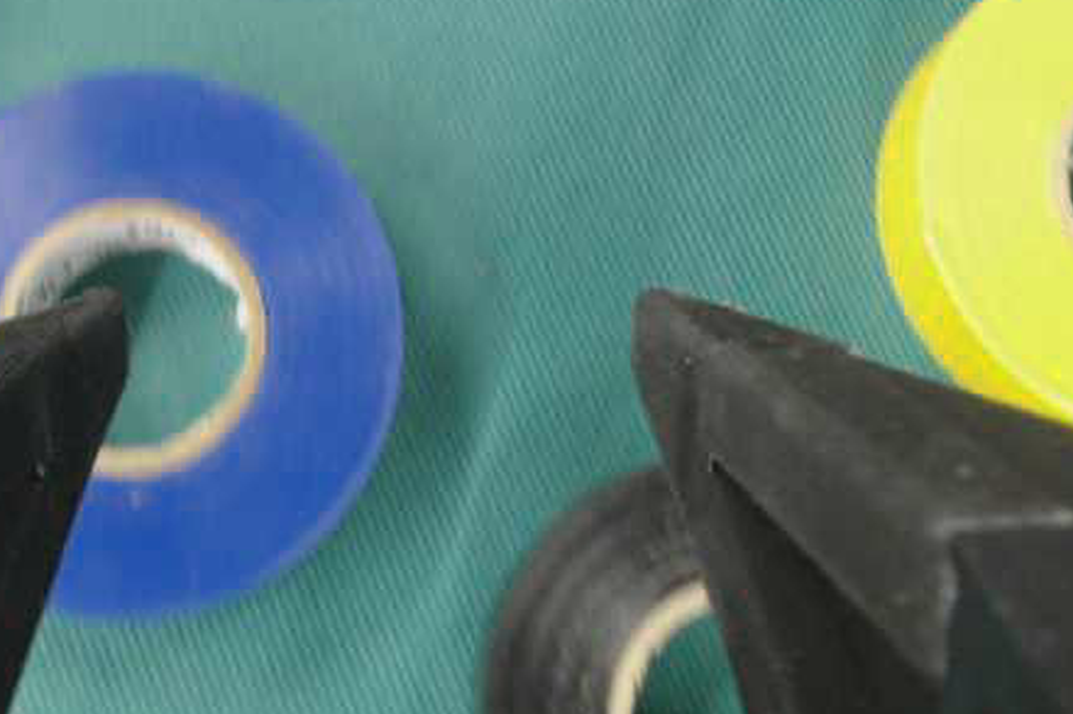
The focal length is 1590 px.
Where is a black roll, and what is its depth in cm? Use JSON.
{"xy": [592, 690], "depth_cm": 20.4}
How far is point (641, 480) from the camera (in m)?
0.209
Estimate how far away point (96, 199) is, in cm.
21.6
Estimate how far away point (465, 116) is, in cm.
23.7
